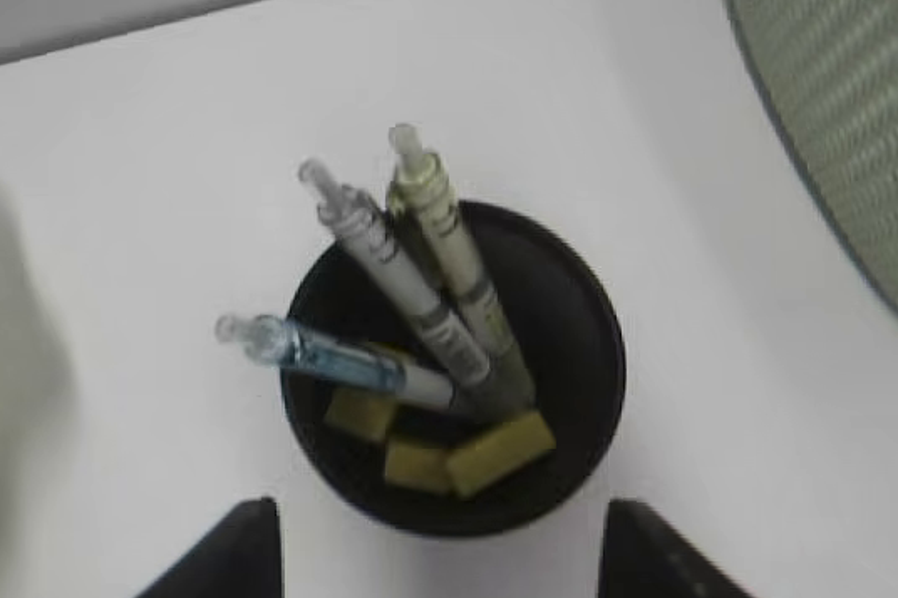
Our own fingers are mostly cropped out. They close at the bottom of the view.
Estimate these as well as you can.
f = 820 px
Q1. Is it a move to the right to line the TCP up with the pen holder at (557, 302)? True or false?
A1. True

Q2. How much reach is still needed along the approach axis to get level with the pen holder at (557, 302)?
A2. About 10.7 centimetres.

